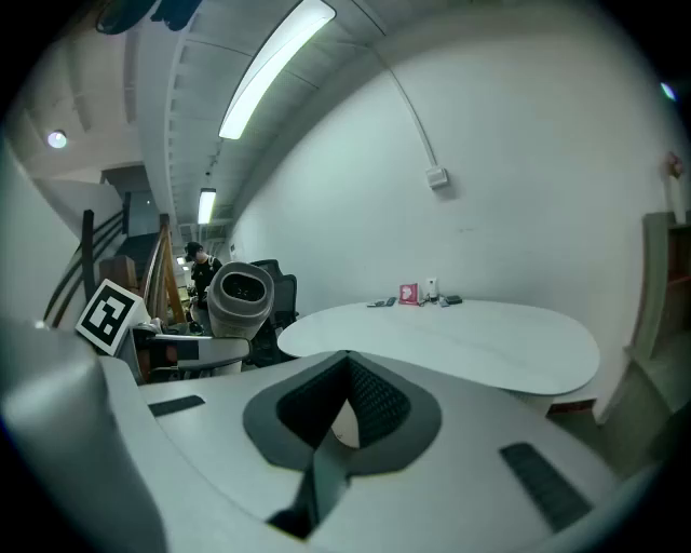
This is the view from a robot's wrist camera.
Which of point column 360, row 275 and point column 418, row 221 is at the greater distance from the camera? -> Point column 360, row 275
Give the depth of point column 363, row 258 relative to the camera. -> 101.2 centimeters
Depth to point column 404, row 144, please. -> 68.9 centimeters
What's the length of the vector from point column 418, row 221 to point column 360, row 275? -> 48.8 centimeters
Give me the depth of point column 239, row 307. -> 13.9 centimeters
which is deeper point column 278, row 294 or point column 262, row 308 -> Point column 278, row 294
